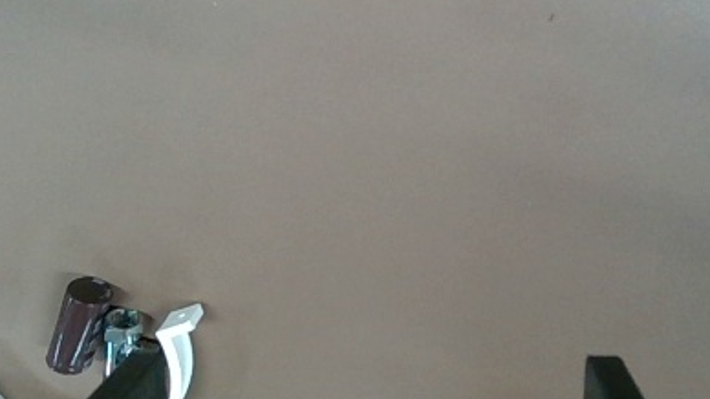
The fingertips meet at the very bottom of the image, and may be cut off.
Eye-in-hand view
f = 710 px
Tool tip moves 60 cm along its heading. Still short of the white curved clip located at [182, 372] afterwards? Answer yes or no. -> no
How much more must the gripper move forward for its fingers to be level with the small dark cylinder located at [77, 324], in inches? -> Approx. 11.7 in.
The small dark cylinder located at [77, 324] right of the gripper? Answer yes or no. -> no
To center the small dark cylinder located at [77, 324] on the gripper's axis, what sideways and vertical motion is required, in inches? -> The gripper should go 8.6 in left and 3.8 in down.
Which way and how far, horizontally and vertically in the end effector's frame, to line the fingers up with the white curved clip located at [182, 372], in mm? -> Aligning the claw with the white curved clip located at [182, 372] in gripper coordinates takes 155 mm left and 136 mm down.
